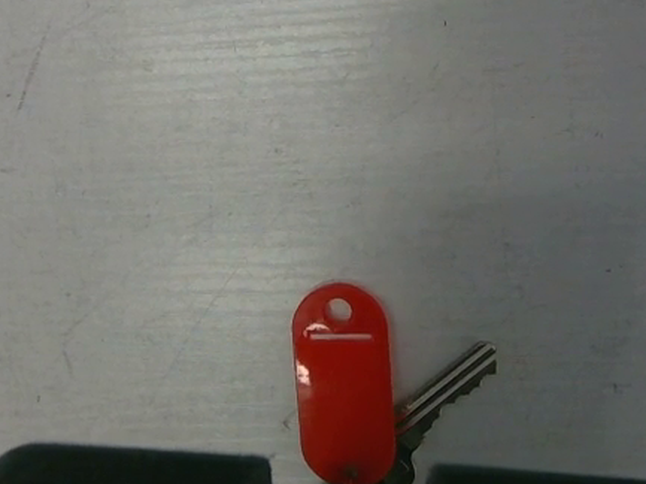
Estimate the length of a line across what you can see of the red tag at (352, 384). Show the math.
Real size ≈ 2.0 cm
Opposite edges: (297, 388), (391, 382)
Size in the image = sqrt((391 - 297)^2 + (388 - 382)^2) = 94 px
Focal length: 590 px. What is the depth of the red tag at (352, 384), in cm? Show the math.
Distance = focal length * real size / size in the image = 590 * 2.0 / 94 = 12.6 cm
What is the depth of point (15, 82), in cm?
12.3
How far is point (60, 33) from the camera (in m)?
0.12
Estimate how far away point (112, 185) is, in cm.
12.7
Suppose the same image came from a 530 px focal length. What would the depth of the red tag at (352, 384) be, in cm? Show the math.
Distance = focal length * real size / size in the image = 530 * 2.0 / 94 = 11.3 cm
